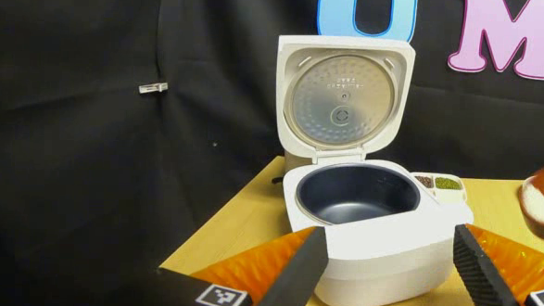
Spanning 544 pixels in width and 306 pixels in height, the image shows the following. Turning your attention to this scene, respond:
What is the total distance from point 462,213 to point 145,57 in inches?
37.13

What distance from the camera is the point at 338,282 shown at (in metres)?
0.314

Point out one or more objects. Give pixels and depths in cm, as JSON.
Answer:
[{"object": "dark inner pot", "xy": [359, 197], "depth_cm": 55.3}, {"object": "open rice cooker", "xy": [372, 236], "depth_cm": 31.1}]

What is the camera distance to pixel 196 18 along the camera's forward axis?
841mm

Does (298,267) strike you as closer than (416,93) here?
Yes

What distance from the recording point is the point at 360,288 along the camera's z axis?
317mm

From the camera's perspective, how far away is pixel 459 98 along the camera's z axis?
2.226ft

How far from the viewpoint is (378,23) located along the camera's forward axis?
2.200 ft

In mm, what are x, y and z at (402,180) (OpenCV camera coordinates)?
(220, 59, 476)

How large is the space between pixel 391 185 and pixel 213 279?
45.8 cm

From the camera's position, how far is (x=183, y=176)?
42.41 inches

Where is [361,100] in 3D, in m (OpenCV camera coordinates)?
(0.154, -0.102, 0.485)

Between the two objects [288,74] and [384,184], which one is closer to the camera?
[288,74]

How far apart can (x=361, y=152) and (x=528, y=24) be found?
62.3 cm

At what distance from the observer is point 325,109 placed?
1.623 ft

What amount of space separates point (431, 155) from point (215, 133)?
69.5 centimetres

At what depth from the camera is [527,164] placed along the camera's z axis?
657 millimetres

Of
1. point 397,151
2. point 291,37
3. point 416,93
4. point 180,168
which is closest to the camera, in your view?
point 291,37
